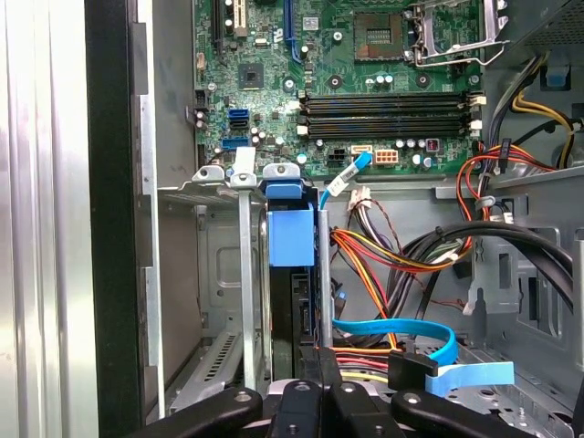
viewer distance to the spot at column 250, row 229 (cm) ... 17.3
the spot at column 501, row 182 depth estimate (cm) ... 27.3
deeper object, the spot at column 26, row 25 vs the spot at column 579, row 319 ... spot at column 26, row 25
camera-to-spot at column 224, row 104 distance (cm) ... 30.8
